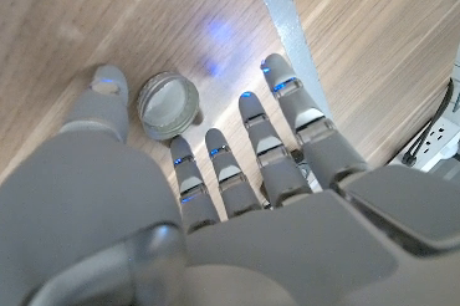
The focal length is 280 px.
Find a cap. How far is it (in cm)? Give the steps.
Position in the image: (167, 105)
Opposite edges: (140, 119), (196, 90)
Size in pixels = sqrt((196 - 140)**2 + (119 - 90)**2) = 63 px
Physical size ~ 4.2 cm
Depth = focal length * physical size / size in pixels = 280 * 4.2 / 63 = 18.7 cm
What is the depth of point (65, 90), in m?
0.144
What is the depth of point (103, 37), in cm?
13.9
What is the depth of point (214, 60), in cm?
18.2
